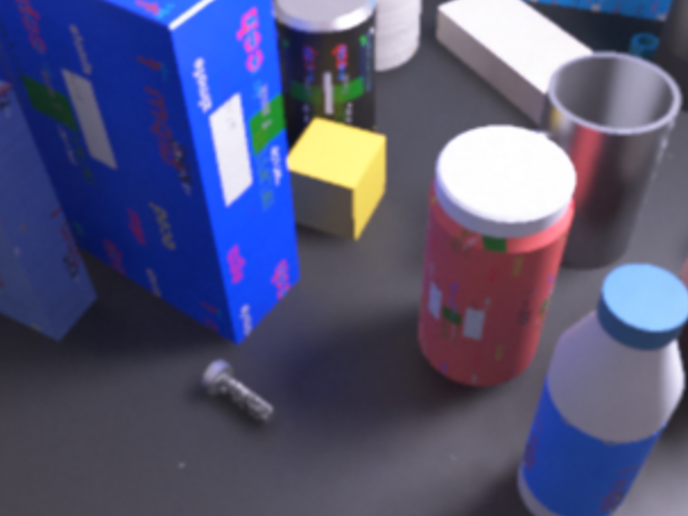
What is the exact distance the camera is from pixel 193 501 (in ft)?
1.39

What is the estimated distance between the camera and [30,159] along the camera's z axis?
409 mm

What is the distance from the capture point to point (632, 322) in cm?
29.9

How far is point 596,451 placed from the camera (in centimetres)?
34.9

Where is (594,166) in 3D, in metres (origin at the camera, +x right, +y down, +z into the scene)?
(0.134, -0.050, 0.450)

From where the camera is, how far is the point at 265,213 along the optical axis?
0.44 m

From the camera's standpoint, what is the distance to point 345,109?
53.6 cm

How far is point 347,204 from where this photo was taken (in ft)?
1.68

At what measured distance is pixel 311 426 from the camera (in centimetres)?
45.1

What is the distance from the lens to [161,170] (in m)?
0.40
